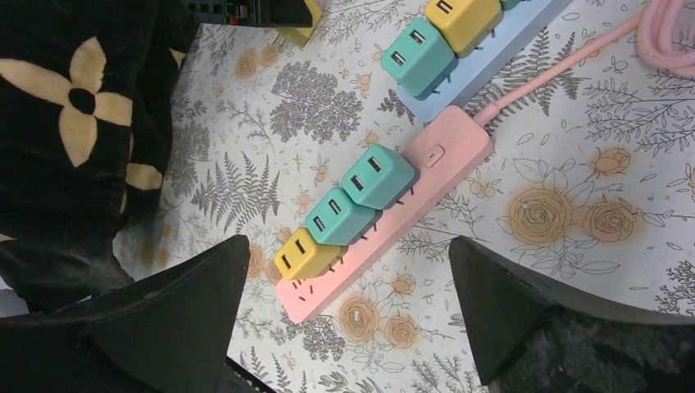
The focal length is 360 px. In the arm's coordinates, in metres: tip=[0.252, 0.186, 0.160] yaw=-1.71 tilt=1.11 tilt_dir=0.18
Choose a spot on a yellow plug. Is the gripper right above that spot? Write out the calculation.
Yellow plug: at (305, 258)
Where the gripper would land: (457, 247)
Gap right in the image ≈ -0.092 m
Gap up in the image ≈ -0.008 m
Image right, in the arm's axes = (cos(yaw), sin(yaw)) = (cos(-1.71), sin(-1.71)) = (-0.139, -0.990)
Image up, in the arm's axes = (-sin(yaw), cos(yaw)) = (0.990, -0.139)
Move = gap right × image right + gap up × image up = -0.092 × (-0.139, -0.990) + (-0.008) × (0.990, -0.139) = (0.005, 0.092) m
Goal = tip + move = (0.252, 0.186) + (0.005, 0.092) = (0.257, 0.278) m
Distance to move = √(0.005² + 0.092²) = 0.092 m
Lined up (within 0.02 m)? 0.092 ≥ 0.02, so no
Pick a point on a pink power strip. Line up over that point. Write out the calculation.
Pink power strip: at (450, 149)
Where the gripper would land: (457, 247)
Gap right in the image ≈ 0.006 m
Gap up in the image ≈ 0.072 m
Image right, in the arm's axes = (cos(yaw), sin(yaw)) = (cos(-1.71), sin(-1.71)) = (-0.139, -0.990)
Image up, in the arm's axes = (-sin(yaw), cos(yaw)) = (0.990, -0.139)
Move = gap right × image right + gap up × image up = 0.006 × (-0.139, -0.990) + 0.072 × (0.990, -0.139) = (0.070, -0.016) m
Goal = tip + move = (0.252, 0.186) + (0.070, -0.016) = (0.322, 0.170) m
Distance to move = √(0.070² + (-0.016)²) = 0.072 m
Lined up to begin with (within 0.02 m)? 0.072 ≥ 0.02, so no
